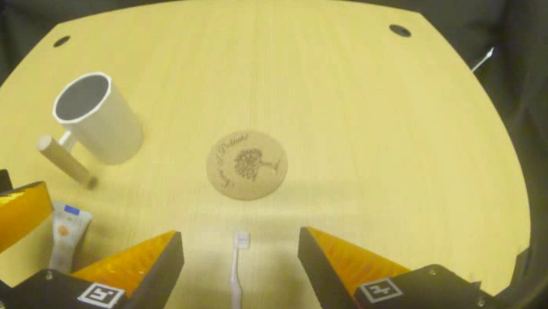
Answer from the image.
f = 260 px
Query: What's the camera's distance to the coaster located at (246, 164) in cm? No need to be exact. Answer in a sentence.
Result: I'd say 26 cm.
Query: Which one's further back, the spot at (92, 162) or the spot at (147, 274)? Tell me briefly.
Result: the spot at (92, 162)
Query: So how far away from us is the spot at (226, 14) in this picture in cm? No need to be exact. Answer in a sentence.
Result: I'd say 43 cm.
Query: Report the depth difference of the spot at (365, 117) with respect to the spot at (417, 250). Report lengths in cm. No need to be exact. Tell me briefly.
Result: 8 cm farther.
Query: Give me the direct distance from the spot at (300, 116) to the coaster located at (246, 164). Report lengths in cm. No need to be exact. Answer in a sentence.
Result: It's about 10 cm.
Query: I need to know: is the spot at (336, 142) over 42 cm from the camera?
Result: No
